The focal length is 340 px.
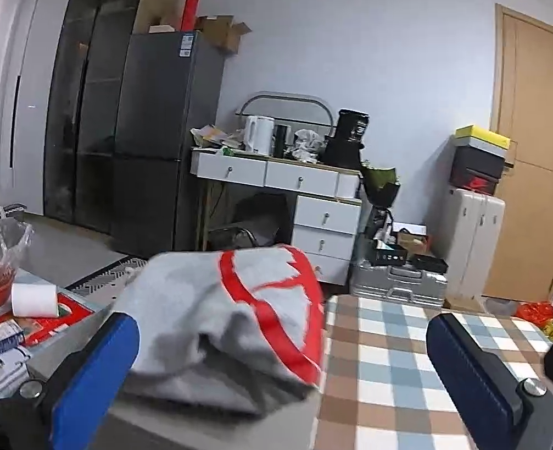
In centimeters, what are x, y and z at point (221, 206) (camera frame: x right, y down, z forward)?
(-29.8, -9.8, 180.9)

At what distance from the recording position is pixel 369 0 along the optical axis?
1.597 meters

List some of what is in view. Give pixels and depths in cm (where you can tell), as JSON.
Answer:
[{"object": "fridge", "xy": [167, 136], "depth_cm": 153.9}, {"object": "checked tablecloth", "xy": [397, 384]}, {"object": "white desk", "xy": [309, 197], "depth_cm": 156.2}]

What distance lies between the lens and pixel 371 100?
1759 millimetres

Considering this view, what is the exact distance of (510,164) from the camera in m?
1.693

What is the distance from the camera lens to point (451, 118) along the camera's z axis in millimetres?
1702

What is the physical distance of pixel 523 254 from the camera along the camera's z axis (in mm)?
1803

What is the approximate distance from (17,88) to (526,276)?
3637 millimetres

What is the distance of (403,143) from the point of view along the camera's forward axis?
5.873 feet

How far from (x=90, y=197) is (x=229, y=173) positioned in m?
0.876

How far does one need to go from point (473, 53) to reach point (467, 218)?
3.319ft

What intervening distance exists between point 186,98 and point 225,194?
610 mm

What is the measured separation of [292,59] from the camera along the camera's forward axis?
5.790 ft

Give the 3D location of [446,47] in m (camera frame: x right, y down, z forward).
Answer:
(0.985, -1.023, 1.596)

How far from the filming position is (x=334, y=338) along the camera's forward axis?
1.647ft
